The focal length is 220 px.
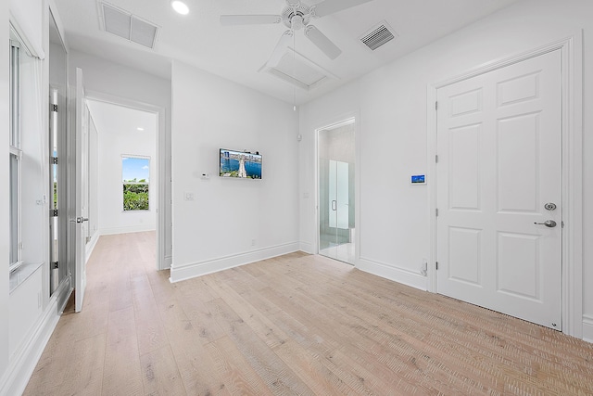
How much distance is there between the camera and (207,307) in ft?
7.78

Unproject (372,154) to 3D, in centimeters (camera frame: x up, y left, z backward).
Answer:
(66, -114, -333)

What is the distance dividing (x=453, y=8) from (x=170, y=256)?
4824 mm

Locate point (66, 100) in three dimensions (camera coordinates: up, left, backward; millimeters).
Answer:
(1159, 2743, -2623)

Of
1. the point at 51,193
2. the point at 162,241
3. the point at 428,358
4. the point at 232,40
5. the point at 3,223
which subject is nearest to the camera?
the point at 3,223

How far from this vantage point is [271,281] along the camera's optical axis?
3.04m

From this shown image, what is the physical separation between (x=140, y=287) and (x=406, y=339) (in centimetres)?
312

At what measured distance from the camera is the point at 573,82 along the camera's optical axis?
1.86 metres

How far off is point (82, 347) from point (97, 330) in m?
0.23

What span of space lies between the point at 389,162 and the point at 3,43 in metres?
3.53

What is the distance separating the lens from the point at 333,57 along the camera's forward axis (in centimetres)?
221

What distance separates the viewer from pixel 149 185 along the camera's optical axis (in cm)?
731

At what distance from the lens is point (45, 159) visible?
1943 mm

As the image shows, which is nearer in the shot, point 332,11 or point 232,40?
point 332,11

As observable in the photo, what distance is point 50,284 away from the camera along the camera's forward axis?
2125 millimetres

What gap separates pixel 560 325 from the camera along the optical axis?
191 cm

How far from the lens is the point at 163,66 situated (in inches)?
125

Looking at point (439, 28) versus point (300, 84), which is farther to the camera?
point (300, 84)

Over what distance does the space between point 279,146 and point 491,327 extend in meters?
3.81

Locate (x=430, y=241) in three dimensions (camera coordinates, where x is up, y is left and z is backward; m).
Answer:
(-0.54, -1.65, -2.71)

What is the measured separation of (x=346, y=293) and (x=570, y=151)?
2.45m

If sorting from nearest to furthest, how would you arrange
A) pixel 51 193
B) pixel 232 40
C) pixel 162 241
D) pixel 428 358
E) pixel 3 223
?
pixel 3 223 → pixel 428 358 → pixel 51 193 → pixel 232 40 → pixel 162 241
